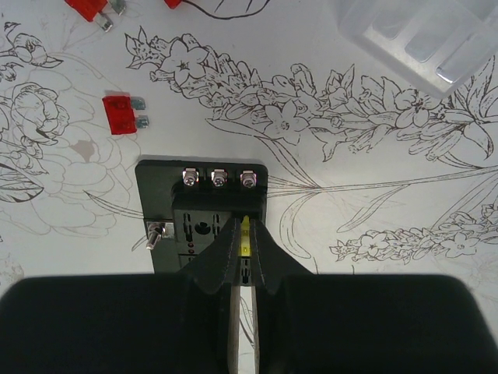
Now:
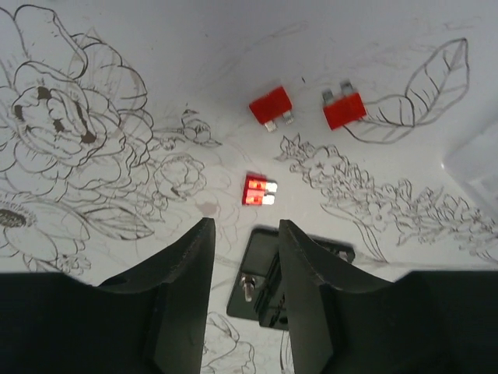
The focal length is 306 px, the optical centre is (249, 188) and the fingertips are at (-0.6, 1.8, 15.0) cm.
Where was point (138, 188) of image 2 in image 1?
[3, 135]
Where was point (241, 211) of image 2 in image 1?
[120, 145]
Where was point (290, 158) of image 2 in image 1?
[145, 63]
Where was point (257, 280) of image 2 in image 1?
[166, 228]
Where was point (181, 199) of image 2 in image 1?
[52, 142]
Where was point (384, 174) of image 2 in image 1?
[268, 62]
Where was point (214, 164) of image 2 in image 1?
[66, 88]
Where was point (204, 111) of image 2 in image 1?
[25, 19]
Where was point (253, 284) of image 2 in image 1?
[160, 232]
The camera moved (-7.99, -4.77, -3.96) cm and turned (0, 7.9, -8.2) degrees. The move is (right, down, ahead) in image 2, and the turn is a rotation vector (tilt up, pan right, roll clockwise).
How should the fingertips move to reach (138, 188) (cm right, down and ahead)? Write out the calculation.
Match in image 1: (3, 135)
Lens distortion: small
With the camera's turn undone = (3, 135) rotated by (0, -7.9, 8.2) degrees = (-63, 85)
Shift in x = -63 - 138 = -201 px
Pixels from centre = -63 - 249 = -312 px
Depth = (focal length · move right - pixels from centre · move ahead) / shift = (306 · (-7.99) - (-312) · (-3.96)) / (-201) = (-2444.94 - 1235.52) / (-201) = -3680.46 / (-201) = 18.3 cm
Right of the camera = (x - centre x) · depth / focal length = (138 - 249) · 18.3 / 306 = -6.6 cm
Down from the camera = (y - centre y) · depth / focal length = (188 - 188) · 18.3 / 306 = 0.0 cm
Offset = (right, down, depth) - fingertips = (-6.6, 0.0, 18.3) - (-0.6, 1.8, 15.0) = (-6.0, -1.8, 3.3) cm
If I closed now, would that point be between the fingertips? no
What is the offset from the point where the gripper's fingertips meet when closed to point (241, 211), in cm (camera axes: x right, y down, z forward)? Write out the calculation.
Match in image 1: (120, 145)
Lens distortion: small
With the camera's turn undone = (120, 145) rotated by (0, -7.9, 8.2) degrees = (75, 120)
Shift in x = 75 - 241 = -166 px
Pixels from centre = 75 - 249 = -174 px
Depth = (focal length · move right - pixels from centre · move ahead) / shift = (306 · (-7.99) - (-174) · (-3.96)) / (-166) = (-2444.94 - 689.04) / (-166) = -3133.98 / (-166) = 18.9 cm
Right of the camera = (x - centre x) · depth / focal length = (241 - 249) · 18.9 / 306 = -0.5 cm
Down from the camera = (y - centre y) · depth / focal length = (211 - 188) · 18.9 / 306 = 1.4 cm
Offset = (right, down, depth) - fingertips = (-0.5, 1.4, 18.9) - (-0.6, 1.8, 15.0) = (0.1, -0.4, 3.9) cm
If I closed now, would that point be between the fingertips? no
